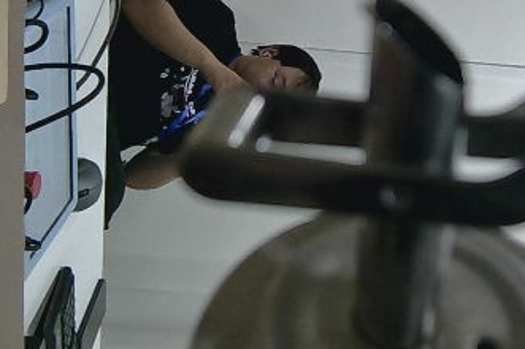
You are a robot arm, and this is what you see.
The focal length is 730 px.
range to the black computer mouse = 1.103 m
